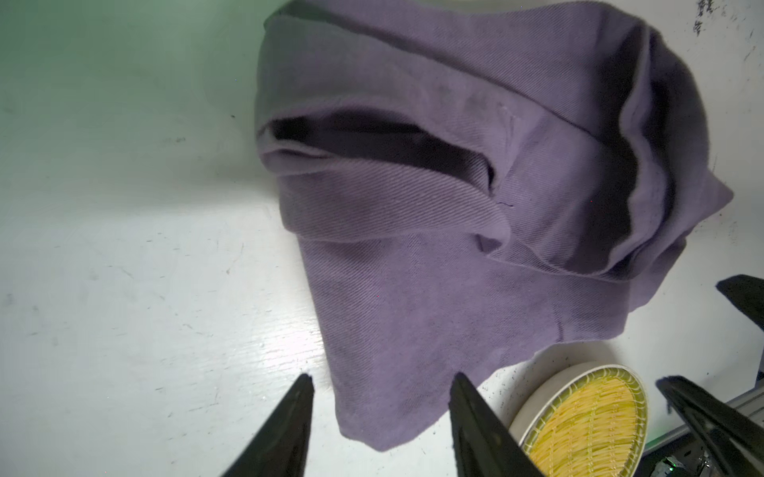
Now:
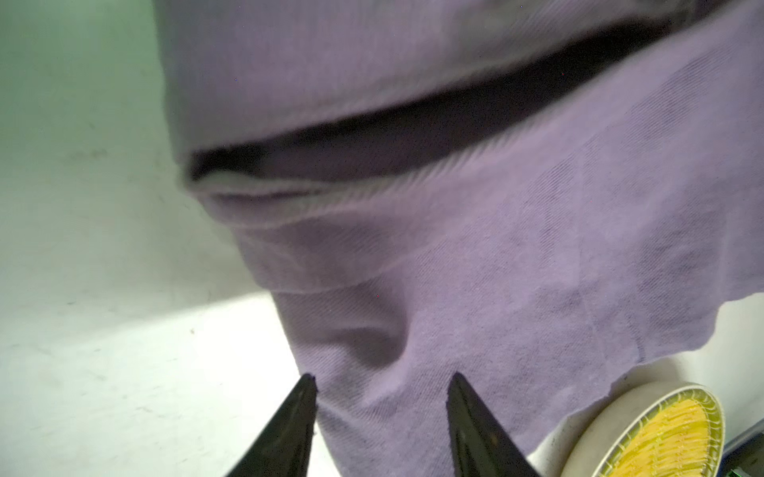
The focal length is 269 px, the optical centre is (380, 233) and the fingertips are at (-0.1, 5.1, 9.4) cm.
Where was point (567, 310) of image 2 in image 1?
[509, 292]
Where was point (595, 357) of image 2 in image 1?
[526, 330]
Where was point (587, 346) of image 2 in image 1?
[521, 321]
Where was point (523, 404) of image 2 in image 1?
[469, 356]
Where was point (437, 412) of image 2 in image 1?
[412, 354]
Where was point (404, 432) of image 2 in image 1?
[389, 366]
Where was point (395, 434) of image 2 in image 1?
[381, 365]
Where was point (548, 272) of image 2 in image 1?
[496, 261]
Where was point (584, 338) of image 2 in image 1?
[519, 314]
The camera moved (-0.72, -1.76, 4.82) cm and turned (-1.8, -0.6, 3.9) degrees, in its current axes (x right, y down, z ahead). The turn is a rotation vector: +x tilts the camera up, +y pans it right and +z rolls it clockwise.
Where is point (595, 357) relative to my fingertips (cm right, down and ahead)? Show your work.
Same point in image 1: (526, 330)
Lens distortion: small
Without the rotation = (526, 330) rotated by (1.8, 0.6, -3.9) degrees = (534, 311)
Shift in x = 534 - 595 = -61 px
Pixels from centre = 534 - 380 = 154 px
Depth = (focal length * move right - pixels from centre * move ahead) / shift = (269 * (-0.72) - 154 * 4.82) / (-61) = (-193.68 - 742.28) / (-61) = -935.96 / (-61) = 15.3 cm
Right of the camera: about 12.3 cm
Down from the camera: about 6.7 cm
From the fingertips = (right, down, depth) - fingertips = (12.3, 6.7, 15.3) - (-0.1, 5.1, 9.4) = (12.4, 1.6, 5.9) cm
Between the fingers? no
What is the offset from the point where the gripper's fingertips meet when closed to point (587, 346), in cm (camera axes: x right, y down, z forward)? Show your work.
Same point in image 1: (521, 321)
Lens distortion: small
Without the rotation = (521, 321) rotated by (1.8, 0.6, -3.9) degrees = (529, 302)
Shift in x = 529 - 587 = -58 px
Pixels from centre = 529 - 380 = 149 px
Depth = (focal length * move right - pixels from centre * move ahead) / shift = (269 * (-0.72) - 149 * 4.82) / (-58) = (-193.68 - 718.18) / (-58) = -911.86 / (-58) = 15.7 cm
Right of the camera: about 12.1 cm
Down from the camera: about 6.2 cm
From the fingertips = (right, down, depth) - fingertips = (12.1, 6.2, 15.7) - (-0.1, 5.1, 9.4) = (12.2, 1.1, 6.3) cm
Between the fingers? no
